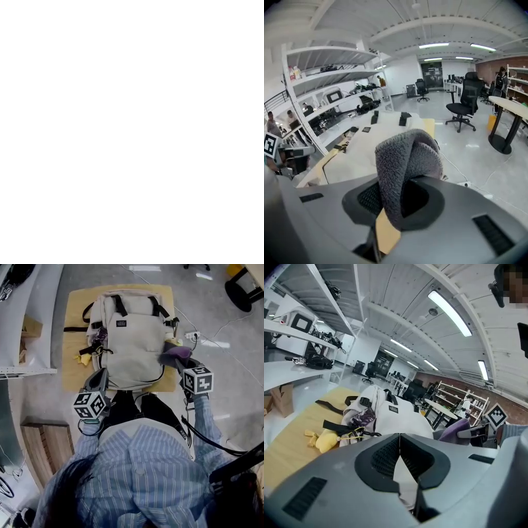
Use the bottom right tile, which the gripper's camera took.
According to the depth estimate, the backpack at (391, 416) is 0.28m from the camera.
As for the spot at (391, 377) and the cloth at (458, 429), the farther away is the spot at (391, 377).
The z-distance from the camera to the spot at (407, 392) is 2.34m.
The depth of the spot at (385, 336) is 3.67m.
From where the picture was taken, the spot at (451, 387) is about 3.91m away.
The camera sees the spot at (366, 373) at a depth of 4.01m.
